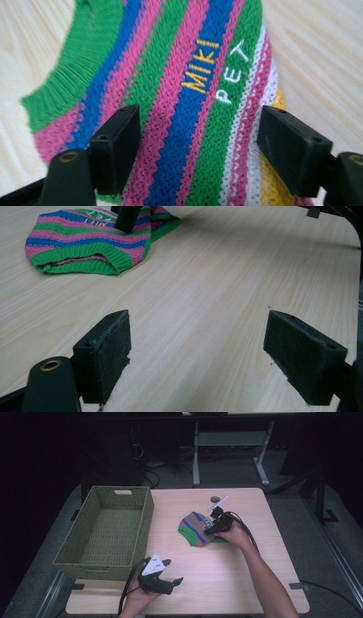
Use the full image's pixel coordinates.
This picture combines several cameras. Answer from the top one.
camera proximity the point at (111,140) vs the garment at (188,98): the point at (111,140)
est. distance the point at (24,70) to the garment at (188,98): 12.5 cm
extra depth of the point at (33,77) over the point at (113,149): 7.0 cm
